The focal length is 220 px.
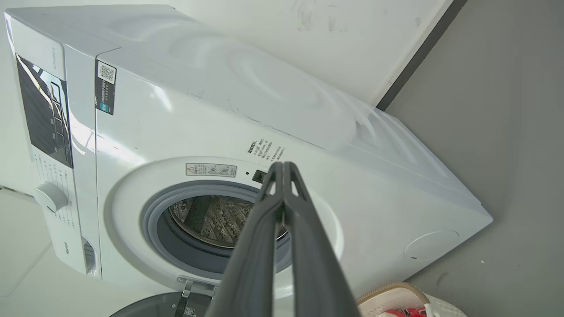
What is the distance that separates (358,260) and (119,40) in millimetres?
589

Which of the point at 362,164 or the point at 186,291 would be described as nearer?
the point at 362,164

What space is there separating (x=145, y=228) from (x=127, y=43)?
13.78 inches

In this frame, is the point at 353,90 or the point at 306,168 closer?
the point at 306,168

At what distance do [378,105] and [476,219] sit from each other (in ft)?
2.034

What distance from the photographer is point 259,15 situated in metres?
0.748

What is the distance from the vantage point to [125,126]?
0.957 feet

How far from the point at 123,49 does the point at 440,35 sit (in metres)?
0.955

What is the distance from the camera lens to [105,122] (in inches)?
11.42

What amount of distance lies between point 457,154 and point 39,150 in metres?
0.897

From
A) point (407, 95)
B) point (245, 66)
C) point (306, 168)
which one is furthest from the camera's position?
point (407, 95)

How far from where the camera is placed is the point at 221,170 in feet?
1.178

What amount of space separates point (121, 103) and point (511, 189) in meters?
0.711

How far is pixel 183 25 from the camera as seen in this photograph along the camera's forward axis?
512mm

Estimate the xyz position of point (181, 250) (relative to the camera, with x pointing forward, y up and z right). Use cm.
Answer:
(54.4, -23.8, -25.2)

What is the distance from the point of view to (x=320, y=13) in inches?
29.07

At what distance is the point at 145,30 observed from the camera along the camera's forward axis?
370 mm

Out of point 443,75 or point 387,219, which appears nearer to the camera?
point 387,219

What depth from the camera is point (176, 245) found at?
530 millimetres

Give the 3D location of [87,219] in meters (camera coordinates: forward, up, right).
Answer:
(0.409, -0.123, -0.377)

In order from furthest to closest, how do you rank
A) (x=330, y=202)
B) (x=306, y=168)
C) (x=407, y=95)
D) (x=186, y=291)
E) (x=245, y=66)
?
(x=407, y=95) > (x=186, y=291) > (x=245, y=66) > (x=330, y=202) > (x=306, y=168)

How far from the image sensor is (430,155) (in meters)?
0.600

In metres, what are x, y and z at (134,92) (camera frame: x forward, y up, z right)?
(0.266, 0.080, -0.182)
